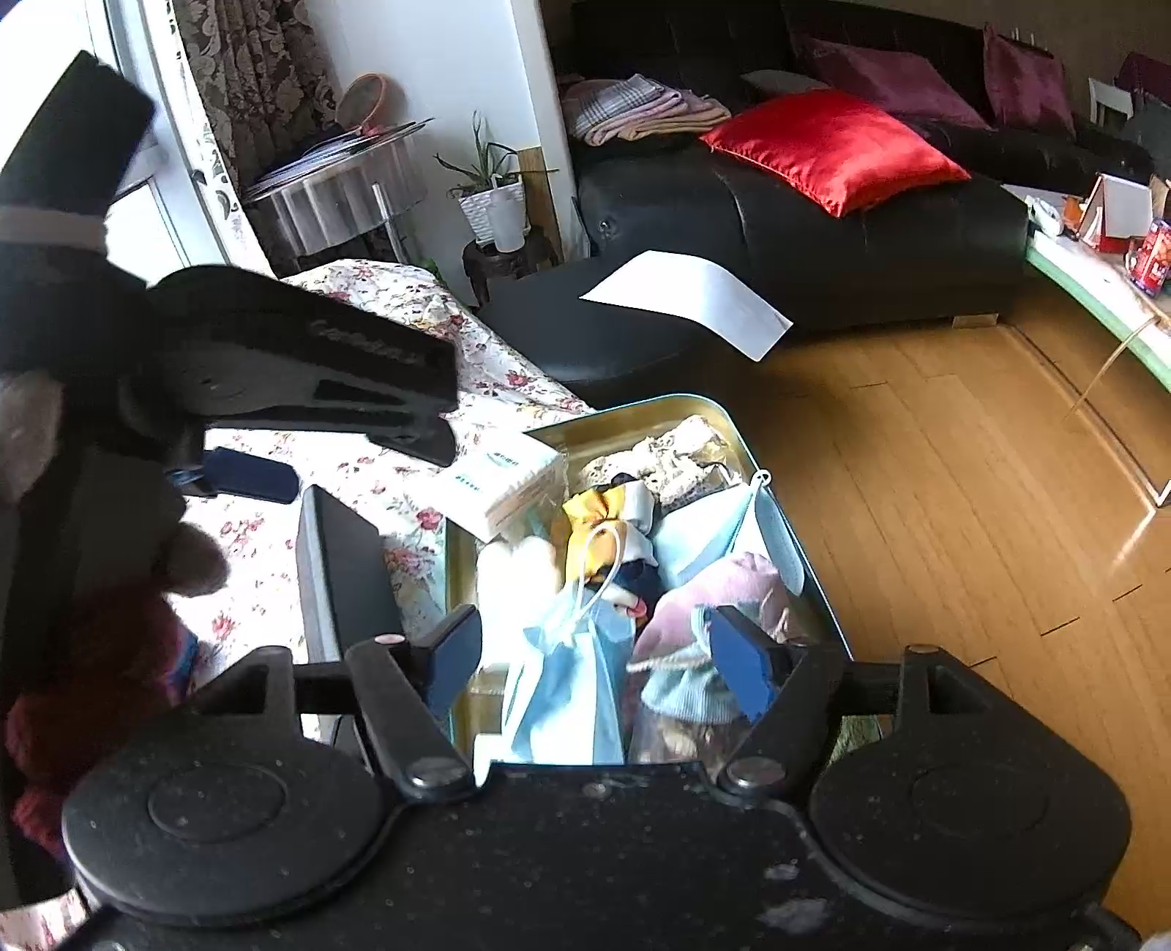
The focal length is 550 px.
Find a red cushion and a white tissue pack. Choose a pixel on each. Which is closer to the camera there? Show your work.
Red cushion: pixel (835, 146), depth ≈ 79.6 cm
White tissue pack: pixel (510, 470), depth ≈ 32.9 cm
Compare the depths: 32.9 < 79.6
Closer: white tissue pack
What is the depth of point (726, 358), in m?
0.645
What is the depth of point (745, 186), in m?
0.839
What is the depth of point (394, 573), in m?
0.330
